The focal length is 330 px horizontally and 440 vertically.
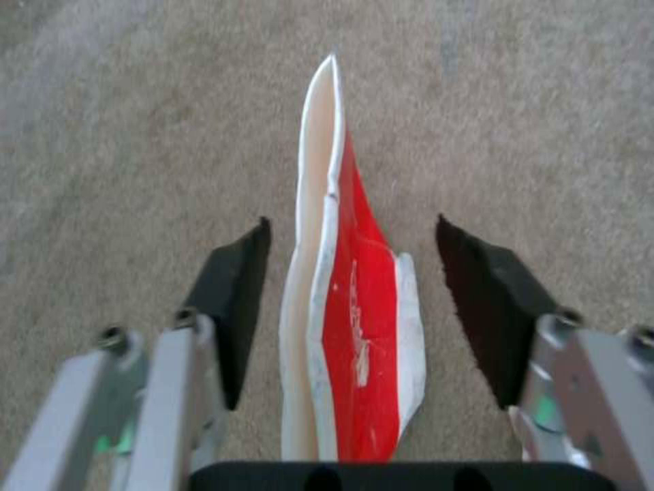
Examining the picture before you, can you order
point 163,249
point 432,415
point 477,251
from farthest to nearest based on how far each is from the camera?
point 163,249 → point 432,415 → point 477,251

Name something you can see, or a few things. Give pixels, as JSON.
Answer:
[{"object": "flattened red-white cup", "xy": [347, 327]}]

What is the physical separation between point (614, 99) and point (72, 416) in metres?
0.31

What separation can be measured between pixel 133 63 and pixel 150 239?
0.494 ft

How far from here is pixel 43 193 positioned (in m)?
0.29

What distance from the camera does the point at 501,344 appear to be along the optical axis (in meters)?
0.09

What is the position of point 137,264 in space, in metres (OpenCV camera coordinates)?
(-0.143, 0.011, 0.249)

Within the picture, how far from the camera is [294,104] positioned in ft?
0.89

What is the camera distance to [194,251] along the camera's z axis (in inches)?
9.61

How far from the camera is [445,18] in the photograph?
271mm

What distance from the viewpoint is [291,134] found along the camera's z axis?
261 millimetres

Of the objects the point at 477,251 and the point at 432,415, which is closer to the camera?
the point at 477,251

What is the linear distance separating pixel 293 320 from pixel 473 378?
0.398ft

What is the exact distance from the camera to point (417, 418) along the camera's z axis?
7.38 inches

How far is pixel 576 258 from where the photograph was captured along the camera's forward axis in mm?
200

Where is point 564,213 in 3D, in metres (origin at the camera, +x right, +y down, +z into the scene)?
(0.149, -0.015, 0.209)

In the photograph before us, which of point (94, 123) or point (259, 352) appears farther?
point (94, 123)

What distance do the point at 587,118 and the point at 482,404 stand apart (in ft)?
0.54
